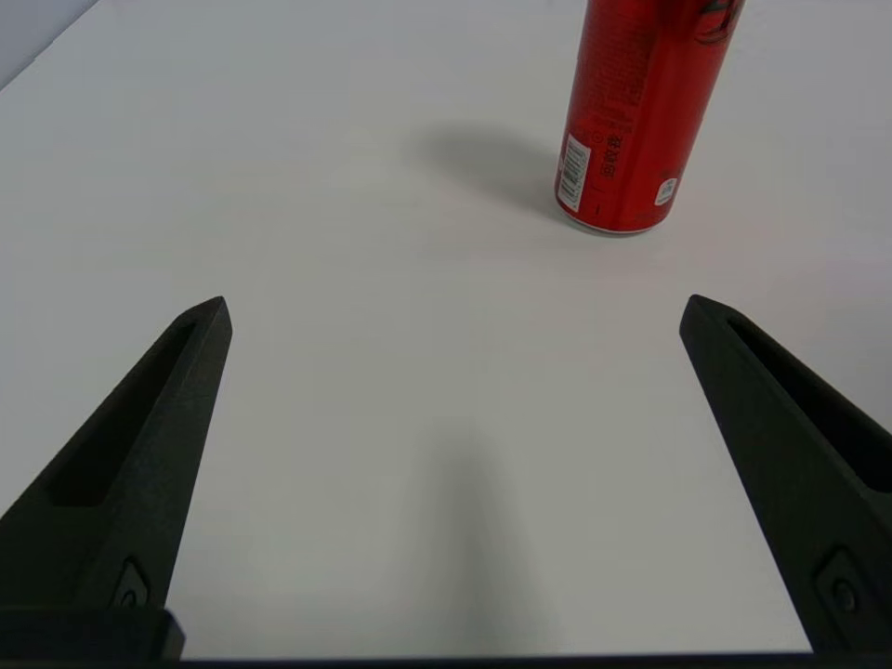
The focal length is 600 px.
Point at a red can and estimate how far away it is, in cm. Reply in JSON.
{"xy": [637, 111], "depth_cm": 24.0}
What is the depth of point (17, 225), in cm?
29.3
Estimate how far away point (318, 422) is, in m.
0.210
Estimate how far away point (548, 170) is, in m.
0.328
